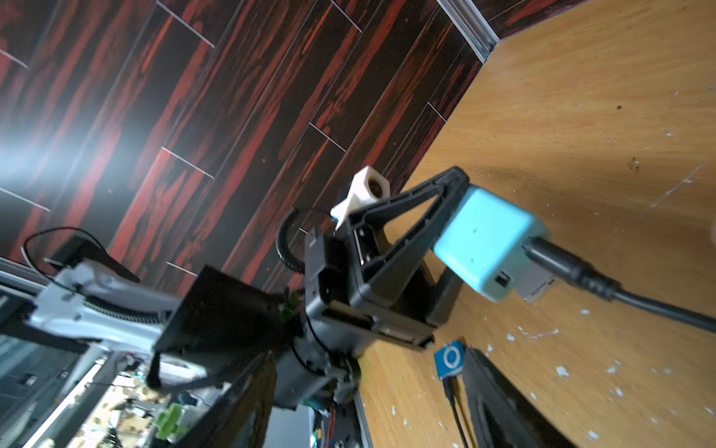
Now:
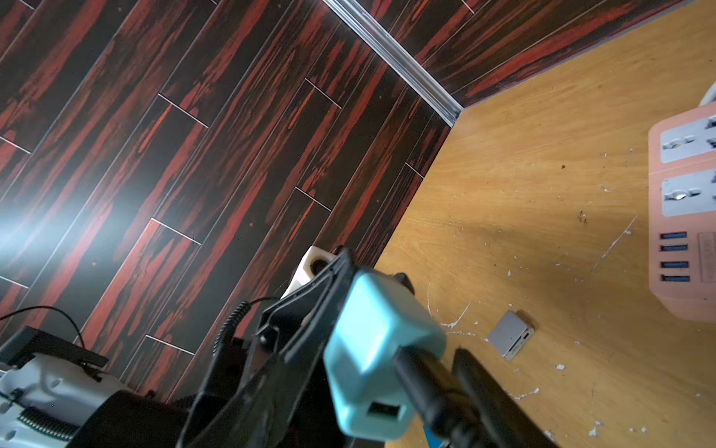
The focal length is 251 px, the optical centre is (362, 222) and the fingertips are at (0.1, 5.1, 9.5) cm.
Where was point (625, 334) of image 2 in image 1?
[665, 284]
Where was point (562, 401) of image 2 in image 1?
[582, 342]
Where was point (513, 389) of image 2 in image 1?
[530, 329]
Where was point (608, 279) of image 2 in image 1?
[654, 230]
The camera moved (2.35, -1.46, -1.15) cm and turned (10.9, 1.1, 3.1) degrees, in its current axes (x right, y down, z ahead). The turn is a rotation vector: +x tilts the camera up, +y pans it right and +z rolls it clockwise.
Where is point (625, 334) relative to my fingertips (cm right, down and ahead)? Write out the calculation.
In image 1: (665, 284)
Lens distortion: small
Without the rotation = (665, 284) rotated by (-10.9, -1.1, -3.1) degrees = (676, 318)
Parallax in x = 676 - 625 = 51 px
Pixels from centre = 676 - 362 = 314 px
Depth = (focal length * move right - pixels from centre * move ahead) / parallax = (251 * 2.35 - 314 * (-1.15)) / 51 = (589.85 - (-361.1)) / 51 = 950.95 / 51 = 18.6 cm
Right of the camera ~ 19.6 cm
Down from the camera ~ 7.8 cm
From the fingertips = (right, down, depth) - fingertips = (19.6, 7.8, 18.6) - (0.1, 5.1, 9.5) = (19.5, 2.7, 9.1) cm
Between the fingers? no
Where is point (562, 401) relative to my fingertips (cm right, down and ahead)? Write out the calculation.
In image 1: (582, 342)
Lens distortion: small
Without the rotation = (582, 342) rotated by (-10.9, -1.1, -3.1) degrees = (606, 390)
Parallax in x = 606 - 562 = 44 px
Pixels from centre = 606 - 362 = 244 px
Depth = (focal length * move right - pixels from centre * move ahead) / parallax = (251 * 2.35 - 244 * (-1.15)) / 44 = (589.85 - (-280.6)) / 44 = 870.45 / 44 = 19.8 cm
Right of the camera ~ 15.9 cm
Down from the camera ~ 13.3 cm
From the fingertips = (right, down, depth) - fingertips = (15.9, 13.3, 19.8) - (0.1, 5.1, 9.5) = (15.8, 8.2, 10.3) cm
Between the fingers? no
